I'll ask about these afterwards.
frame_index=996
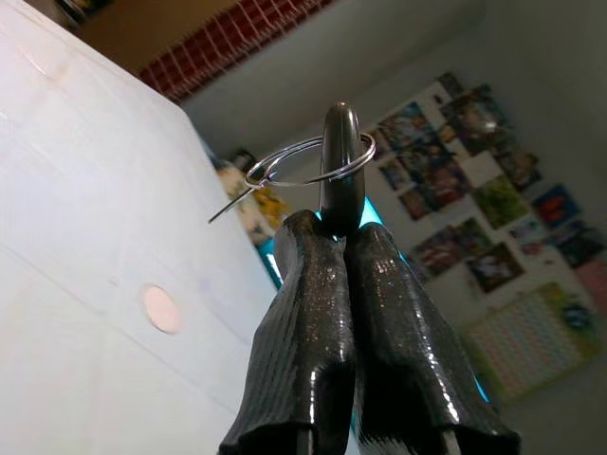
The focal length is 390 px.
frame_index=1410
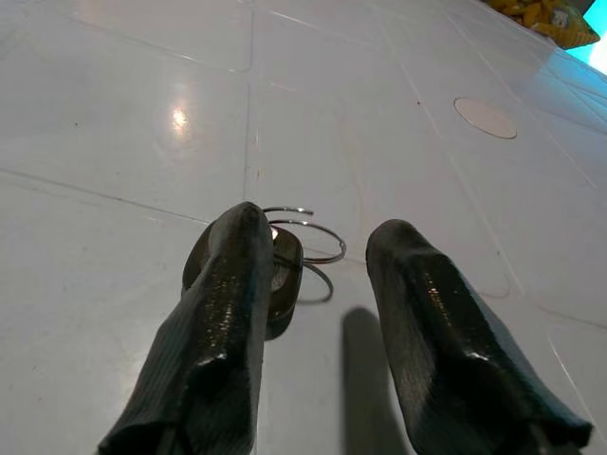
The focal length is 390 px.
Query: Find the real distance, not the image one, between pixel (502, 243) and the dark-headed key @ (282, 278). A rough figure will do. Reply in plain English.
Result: Between pixel (502, 243) and the dark-headed key @ (282, 278), the distance is 11 cm.
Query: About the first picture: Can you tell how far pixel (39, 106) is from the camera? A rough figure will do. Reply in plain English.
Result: From where the picture was taken, pixel (39, 106) is about 34 cm away.
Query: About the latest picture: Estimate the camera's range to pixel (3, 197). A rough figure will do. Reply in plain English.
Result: In camera coordinates, pixel (3, 197) has a depth of 12 cm.
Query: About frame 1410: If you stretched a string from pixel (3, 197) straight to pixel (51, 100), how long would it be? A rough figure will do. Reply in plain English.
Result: The distance separating pixel (3, 197) and pixel (51, 100) is roughly 6 cm.
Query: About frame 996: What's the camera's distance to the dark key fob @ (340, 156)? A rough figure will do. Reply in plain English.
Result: The dark key fob @ (340, 156) sits 9 cm from the camera.
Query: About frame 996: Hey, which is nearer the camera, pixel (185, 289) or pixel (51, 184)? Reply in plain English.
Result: Of pixel (185, 289) and pixel (51, 184), nearest the camera position is pixel (51, 184).
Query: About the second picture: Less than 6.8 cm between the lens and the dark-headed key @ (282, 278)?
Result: no
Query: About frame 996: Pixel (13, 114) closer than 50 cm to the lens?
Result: yes
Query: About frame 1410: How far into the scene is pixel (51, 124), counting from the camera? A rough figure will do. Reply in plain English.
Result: From the lens, pixel (51, 124) is about 14 cm away.
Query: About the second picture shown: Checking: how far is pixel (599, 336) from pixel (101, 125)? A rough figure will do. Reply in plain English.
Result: The real-world distance between pixel (599, 336) and pixel (101, 125) is approximately 22 cm.
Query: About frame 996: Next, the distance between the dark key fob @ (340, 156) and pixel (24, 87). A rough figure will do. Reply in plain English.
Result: The distance from the dark key fob @ (340, 156) to pixel (24, 87) is 37 cm.
